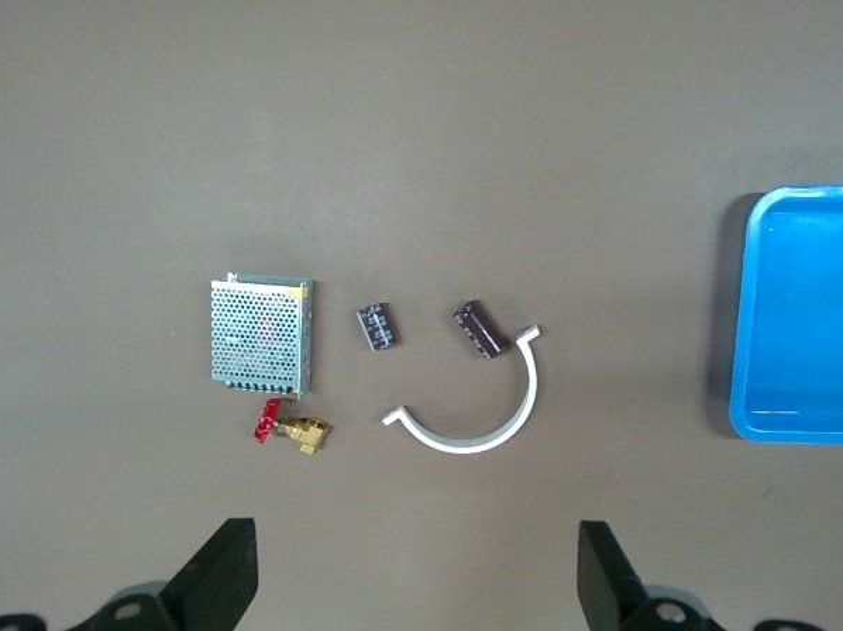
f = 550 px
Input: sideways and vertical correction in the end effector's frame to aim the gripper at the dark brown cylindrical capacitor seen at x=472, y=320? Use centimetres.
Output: 3.2 cm to the right / 5.0 cm up
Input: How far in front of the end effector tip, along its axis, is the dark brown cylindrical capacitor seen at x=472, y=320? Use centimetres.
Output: 42.3 cm
